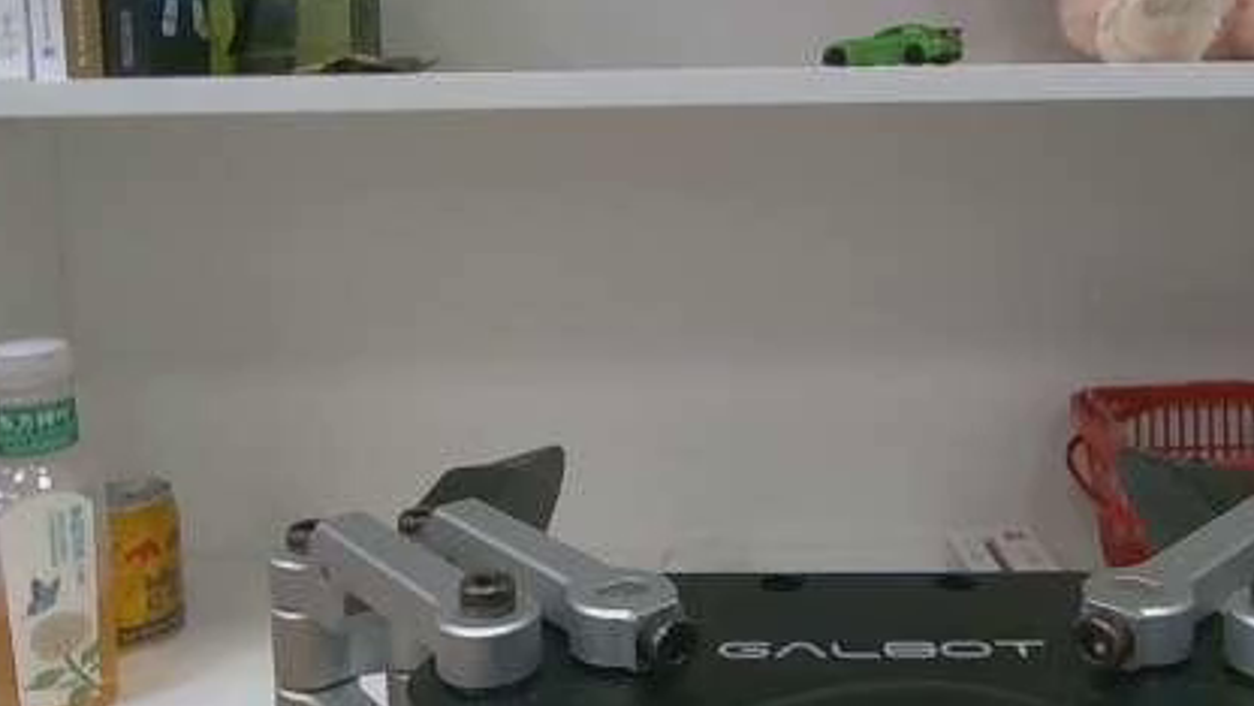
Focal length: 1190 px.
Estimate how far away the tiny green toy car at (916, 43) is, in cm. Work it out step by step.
True size: about 7.4 cm
Opposite edges: (833, 43), (963, 43)
Size in the image = 963 - 833 = 130 px
Distance from the camera = focal length * true size / size in the image = 1190 * 7.4 / 130 = 67.7 cm
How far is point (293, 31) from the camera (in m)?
0.705
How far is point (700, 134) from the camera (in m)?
0.840
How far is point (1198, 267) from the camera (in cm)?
86.1
